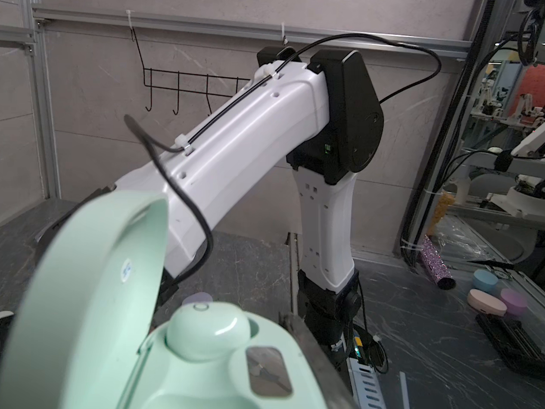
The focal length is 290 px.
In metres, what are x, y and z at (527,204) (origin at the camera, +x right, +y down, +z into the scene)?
(0.852, -0.011, 1.154)

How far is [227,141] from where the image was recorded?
20.2cm

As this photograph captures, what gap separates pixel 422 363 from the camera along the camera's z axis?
557 millimetres

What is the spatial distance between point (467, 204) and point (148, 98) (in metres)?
1.195

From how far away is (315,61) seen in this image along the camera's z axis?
0.240 meters

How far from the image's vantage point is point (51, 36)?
63.2 cm

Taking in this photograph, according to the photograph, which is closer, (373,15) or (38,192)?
(373,15)

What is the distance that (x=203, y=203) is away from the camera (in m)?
0.199

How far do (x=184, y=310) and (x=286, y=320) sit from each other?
3.0 centimetres

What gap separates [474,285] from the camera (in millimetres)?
776

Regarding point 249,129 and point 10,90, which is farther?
point 10,90

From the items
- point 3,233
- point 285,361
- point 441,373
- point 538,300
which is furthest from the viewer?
point 538,300

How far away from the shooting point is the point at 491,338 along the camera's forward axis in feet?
2.079

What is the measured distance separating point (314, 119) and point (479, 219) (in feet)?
3.725

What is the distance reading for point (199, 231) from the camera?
0.658 ft

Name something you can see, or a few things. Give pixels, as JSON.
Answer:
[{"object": "seated bud", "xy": [203, 332]}]

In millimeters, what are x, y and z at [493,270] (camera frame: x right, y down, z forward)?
(553, 149, 871)

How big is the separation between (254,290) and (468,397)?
1.175 ft
